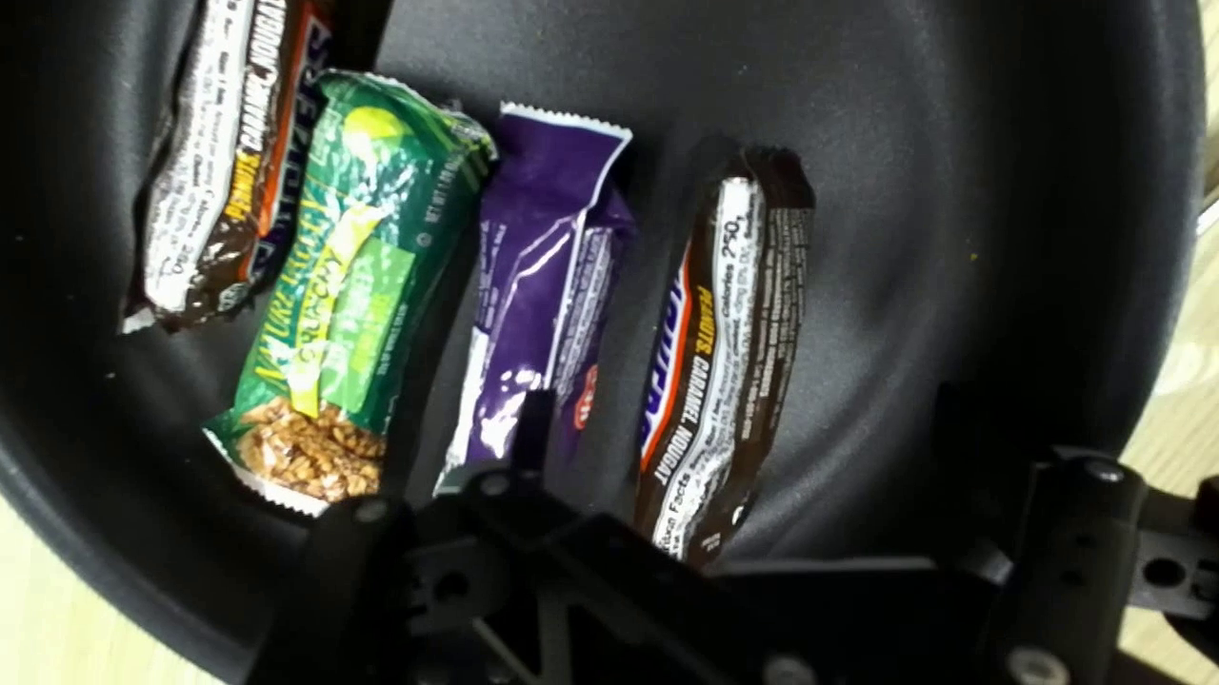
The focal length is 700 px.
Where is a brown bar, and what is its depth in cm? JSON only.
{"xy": [728, 362], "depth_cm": 17.2}
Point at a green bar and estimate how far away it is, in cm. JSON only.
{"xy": [362, 256], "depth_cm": 17.9}
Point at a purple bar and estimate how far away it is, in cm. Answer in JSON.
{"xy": [543, 256], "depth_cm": 16.7}
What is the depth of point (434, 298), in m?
0.21
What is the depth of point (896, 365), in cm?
19.3
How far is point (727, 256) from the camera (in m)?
0.16
